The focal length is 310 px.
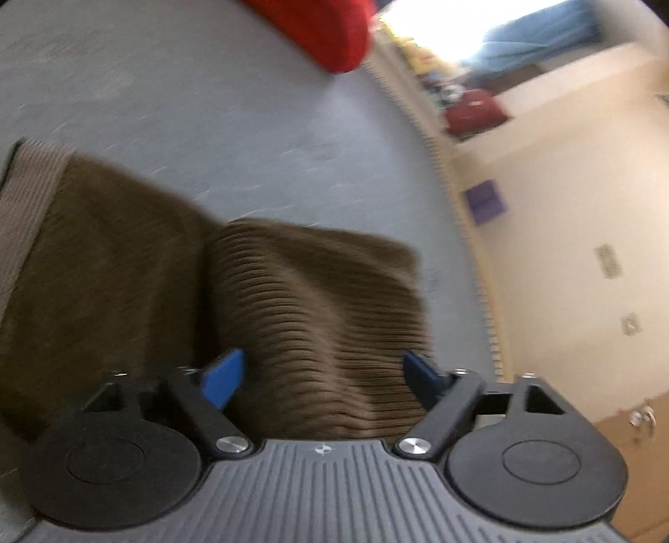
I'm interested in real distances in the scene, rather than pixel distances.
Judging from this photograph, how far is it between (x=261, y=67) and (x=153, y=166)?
342mm

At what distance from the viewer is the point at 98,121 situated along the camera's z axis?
185mm

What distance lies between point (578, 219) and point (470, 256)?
0.671 metres

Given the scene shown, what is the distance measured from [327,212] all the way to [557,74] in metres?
1.831

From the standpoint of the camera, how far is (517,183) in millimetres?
1368

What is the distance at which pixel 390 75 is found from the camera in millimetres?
1113

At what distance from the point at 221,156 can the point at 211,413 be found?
29.2 cm

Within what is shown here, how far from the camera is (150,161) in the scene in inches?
8.77

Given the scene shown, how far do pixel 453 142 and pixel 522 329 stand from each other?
997 mm

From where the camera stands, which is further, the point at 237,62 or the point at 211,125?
the point at 237,62

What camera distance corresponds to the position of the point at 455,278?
2.774ft

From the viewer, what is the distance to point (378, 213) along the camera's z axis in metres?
0.567

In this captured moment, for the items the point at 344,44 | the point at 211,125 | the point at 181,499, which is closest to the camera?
the point at 181,499

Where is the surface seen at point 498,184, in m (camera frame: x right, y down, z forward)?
(0.906, -0.498, 1.437)

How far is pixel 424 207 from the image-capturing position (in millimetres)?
855

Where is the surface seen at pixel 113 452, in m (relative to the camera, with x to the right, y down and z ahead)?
(-0.047, 0.038, 0.048)

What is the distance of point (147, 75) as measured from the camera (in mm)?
242

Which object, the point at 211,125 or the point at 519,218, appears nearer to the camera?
the point at 211,125

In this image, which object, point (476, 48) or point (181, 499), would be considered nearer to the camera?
point (181, 499)

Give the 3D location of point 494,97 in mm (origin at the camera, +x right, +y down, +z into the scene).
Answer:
(861, -941, 1253)

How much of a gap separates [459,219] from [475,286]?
0.325 meters

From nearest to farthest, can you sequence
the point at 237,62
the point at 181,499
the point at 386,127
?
1. the point at 181,499
2. the point at 237,62
3. the point at 386,127

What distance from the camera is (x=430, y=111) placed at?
1.282 meters
